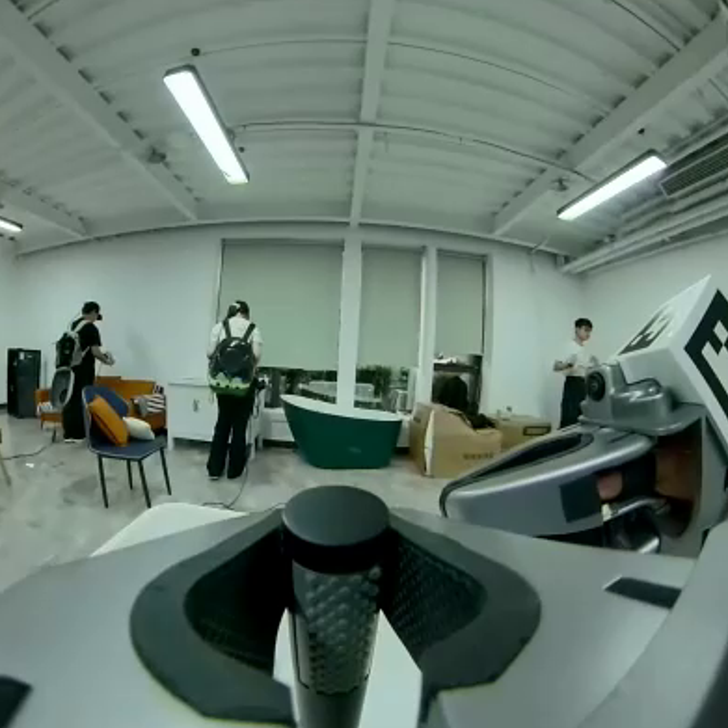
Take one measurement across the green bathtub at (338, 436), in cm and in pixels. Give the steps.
Physical span: about 106.5 cm
Edge pixels: (289, 428), (395, 447)
Span in the image = sqrt((395 - 289)^2 + (447 - 428)^2) = 108 px
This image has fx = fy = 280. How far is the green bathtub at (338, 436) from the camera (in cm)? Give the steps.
Distance = focal length * physical span / span in the image = 280 * 106.5 / 108 = 276.1 cm
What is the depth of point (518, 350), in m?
3.133
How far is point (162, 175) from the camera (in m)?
2.111
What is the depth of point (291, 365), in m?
3.374
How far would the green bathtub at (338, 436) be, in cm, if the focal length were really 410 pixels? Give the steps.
Distance = focal length * physical span / span in the image = 410 * 106.5 / 108 = 404.3 cm
